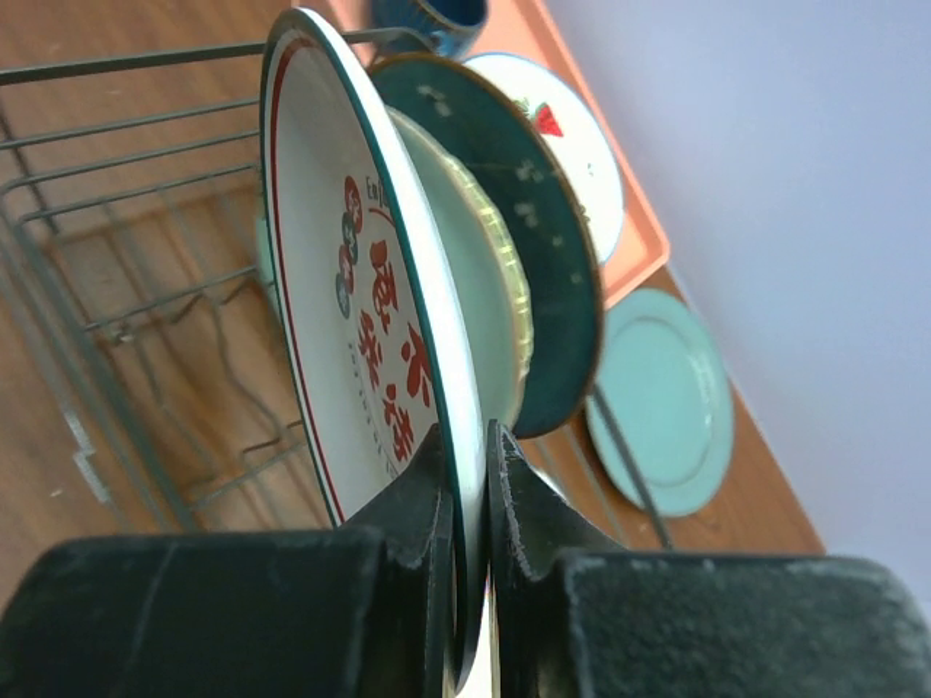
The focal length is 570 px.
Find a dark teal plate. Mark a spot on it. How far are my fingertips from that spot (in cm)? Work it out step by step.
Where the fingertips would meet: at (471, 427), depth ≈ 14.9 cm
Dark teal plate: at (447, 98), depth ≈ 26.3 cm
Ahead = object depth − fingertip depth = 26.3 − 14.9 = 11.4 cm
Right of the fingertips ≈ -1.2 cm
Down from the fingertips ≈ -13.8 cm
Straight-line distance = √(ahead² + right² + down²) = √(11.4² + (-1.2)² + (-13.8)²) = 17.9 cm
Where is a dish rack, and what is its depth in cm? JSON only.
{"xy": [134, 294], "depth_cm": 32.6}
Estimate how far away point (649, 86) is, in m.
0.529
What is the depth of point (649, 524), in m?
0.527
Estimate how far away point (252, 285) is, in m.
0.364
